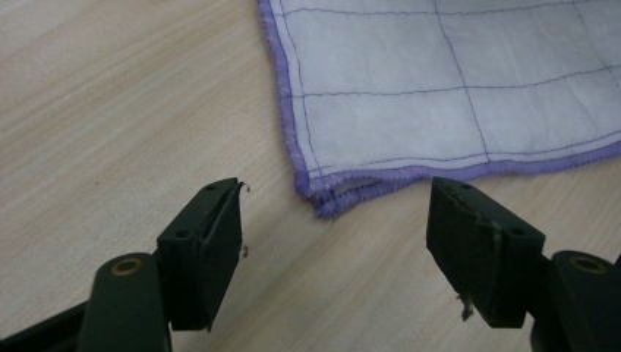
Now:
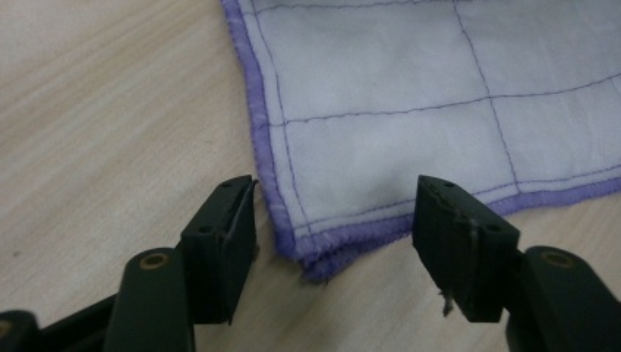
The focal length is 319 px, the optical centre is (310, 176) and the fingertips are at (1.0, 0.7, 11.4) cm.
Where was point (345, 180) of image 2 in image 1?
[349, 139]
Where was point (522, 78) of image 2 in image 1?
[492, 74]
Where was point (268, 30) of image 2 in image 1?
[293, 27]
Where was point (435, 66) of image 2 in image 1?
[422, 61]
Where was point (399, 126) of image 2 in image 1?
[392, 104]
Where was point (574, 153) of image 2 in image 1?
[535, 133]
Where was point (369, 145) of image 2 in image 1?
[369, 116]
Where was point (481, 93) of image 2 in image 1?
[458, 83]
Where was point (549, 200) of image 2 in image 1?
[513, 167]
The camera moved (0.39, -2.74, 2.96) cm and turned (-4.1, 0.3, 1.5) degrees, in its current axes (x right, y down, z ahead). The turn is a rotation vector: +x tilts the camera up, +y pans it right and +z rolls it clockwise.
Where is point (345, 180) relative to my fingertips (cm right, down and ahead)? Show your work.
In image 1: (349, 139)
Lens distortion: small
With the camera's turn undone = (349, 139) rotated by (4.1, -0.3, -1.5) degrees = (346, 115)
Shift in y = 115 - 180 = -65 px
Pixels from centre = 115 - 176 = -61 px
Depth = (focal length × move down - pixels from centre × move ahead) / shift = (319 × (-2.74) - (-61) × 2.96) / (-65) = (-874.06 - (-180.56)) / (-65) = -693.5 / (-65) = 10.7 cm
Right of the camera = (x - centre x) × depth / focal length = (345 - 310) × 10.7 / 319 = 1.2 cm
Down from the camera = (y - centre y) × depth / focal length = (180 - 176) × 10.7 / 319 = 0.1 cm
From the fingertips = (right, down, depth) - fingertips = (1.2, 0.1, 10.7) - (1.0, 0.7, 11.4) = (0.2, -0.6, -0.7) cm
Between the fingers? yes
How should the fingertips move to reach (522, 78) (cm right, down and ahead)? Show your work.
In image 1: (492, 74)
Lens distortion: small
With the camera's turn undone = (492, 74) rotated by (4.1, -0.3, -1.5) degrees = (491, 44)
Shift in y = 44 - 78 = -34 px
Pixels from centre = 44 - 176 = -132 px
Depth = (focal length × move down - pixels from centre × move ahead) / shift = (319 × (-2.74) - (-132) × 2.96) / (-34) = (-874.06 - (-390.72)) / (-34) = -483.34 / (-34) = 14.2 cm
Right of the camera = (x - centre x) × depth / focal length = (522 - 310) × 14.2 / 319 = 9.4 cm
Down from the camera = (y - centre y) × depth / focal length = (78 - 176) × 14.2 / 319 = -4.4 cm
From the fingertips = (right, down, depth) - fingertips = (9.4, -4.4, 14.2) - (1.0, 0.7, 11.4) = (8.4, -5.1, 2.8) cm
Between the fingers? no
